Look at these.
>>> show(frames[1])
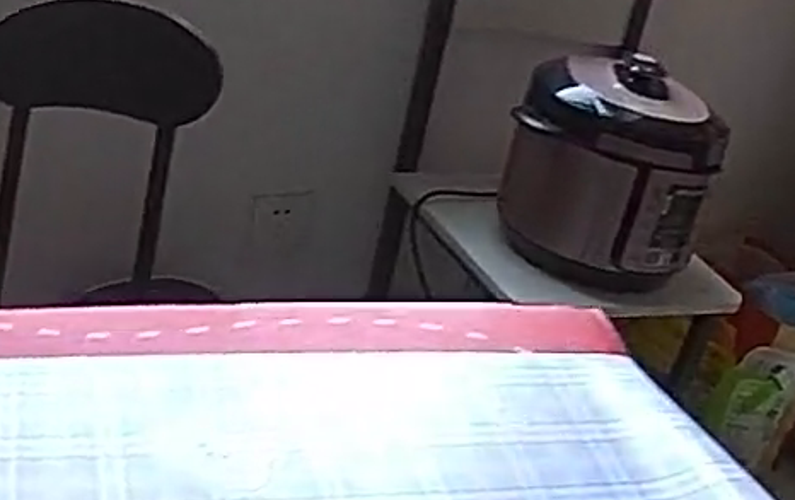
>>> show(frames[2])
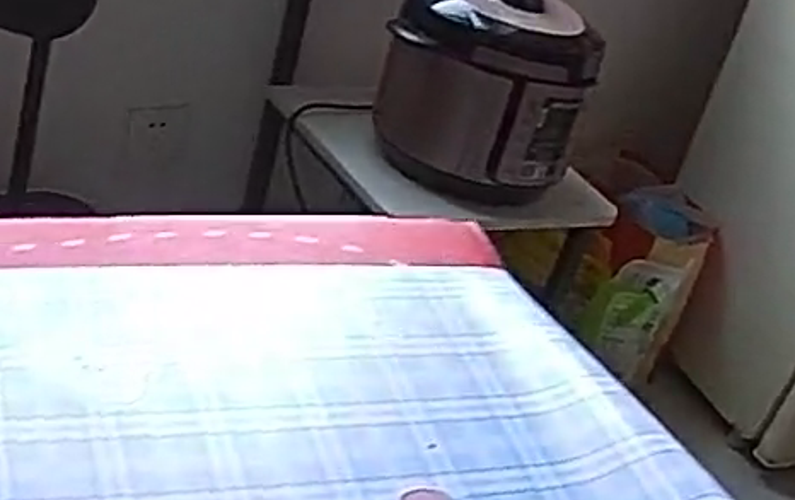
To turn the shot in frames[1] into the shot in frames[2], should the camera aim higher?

no

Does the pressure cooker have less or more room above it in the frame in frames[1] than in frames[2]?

more

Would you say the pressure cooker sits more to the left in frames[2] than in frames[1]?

yes

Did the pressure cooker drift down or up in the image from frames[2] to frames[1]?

down

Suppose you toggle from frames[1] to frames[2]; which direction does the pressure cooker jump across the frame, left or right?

left

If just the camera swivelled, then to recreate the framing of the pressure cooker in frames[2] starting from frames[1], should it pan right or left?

right

